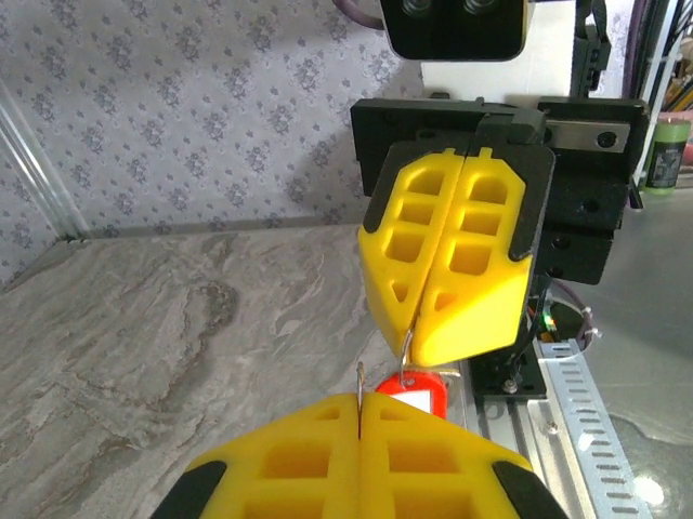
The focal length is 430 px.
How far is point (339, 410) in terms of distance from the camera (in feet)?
0.266

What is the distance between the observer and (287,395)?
0.455 metres

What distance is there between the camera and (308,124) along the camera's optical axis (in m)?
0.702

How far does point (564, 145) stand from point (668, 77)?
0.598 m

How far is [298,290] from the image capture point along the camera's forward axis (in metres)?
0.595

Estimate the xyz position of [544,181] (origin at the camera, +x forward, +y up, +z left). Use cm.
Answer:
(12.2, 2.3, -5.5)

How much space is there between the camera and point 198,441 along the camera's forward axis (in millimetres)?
422

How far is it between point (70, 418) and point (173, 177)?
460 mm

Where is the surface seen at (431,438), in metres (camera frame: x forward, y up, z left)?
(0.070, -0.030, -0.013)

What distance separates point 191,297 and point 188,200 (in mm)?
274

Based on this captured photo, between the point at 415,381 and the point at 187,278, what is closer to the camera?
the point at 415,381

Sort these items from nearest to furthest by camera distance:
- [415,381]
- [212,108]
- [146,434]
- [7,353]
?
[415,381]
[146,434]
[7,353]
[212,108]

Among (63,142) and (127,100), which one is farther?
(63,142)

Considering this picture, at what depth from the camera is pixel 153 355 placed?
52.7 centimetres

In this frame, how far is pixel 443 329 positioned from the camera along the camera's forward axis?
110mm

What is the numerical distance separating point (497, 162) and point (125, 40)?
72.1 centimetres

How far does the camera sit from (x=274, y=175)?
763mm

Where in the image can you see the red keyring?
[395, 385]
